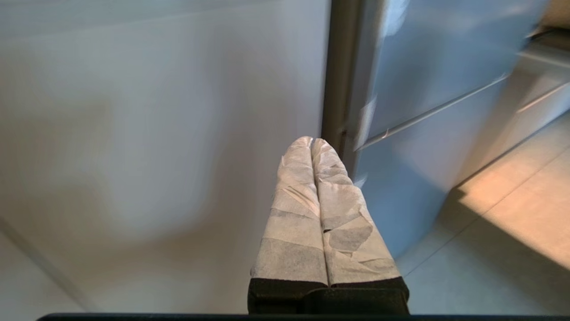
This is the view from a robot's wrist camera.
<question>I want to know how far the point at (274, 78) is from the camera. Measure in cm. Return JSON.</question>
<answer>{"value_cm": 47.2}</answer>
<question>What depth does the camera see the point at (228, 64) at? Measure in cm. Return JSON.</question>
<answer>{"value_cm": 41.1}</answer>
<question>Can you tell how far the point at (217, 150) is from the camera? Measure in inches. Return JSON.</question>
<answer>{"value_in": 19.1}</answer>
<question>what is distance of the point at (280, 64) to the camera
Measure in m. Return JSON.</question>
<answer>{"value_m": 0.464}</answer>
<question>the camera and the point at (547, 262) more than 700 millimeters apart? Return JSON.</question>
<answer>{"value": true}</answer>
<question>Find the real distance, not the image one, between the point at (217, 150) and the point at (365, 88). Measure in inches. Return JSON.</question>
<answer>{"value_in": 10.8}</answer>
